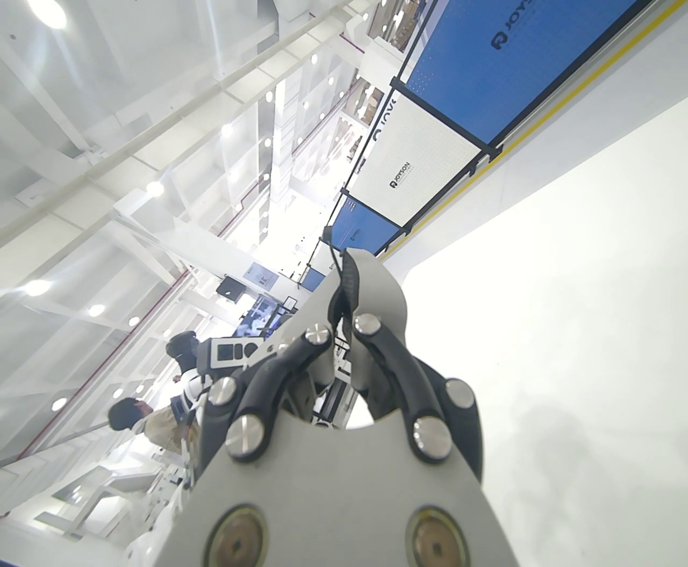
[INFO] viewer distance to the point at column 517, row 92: 166 centimeters
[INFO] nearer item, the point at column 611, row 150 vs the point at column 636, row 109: The point at column 611, row 150
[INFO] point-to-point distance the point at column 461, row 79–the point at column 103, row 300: 516 centimeters
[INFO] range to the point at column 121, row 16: 227 centimeters
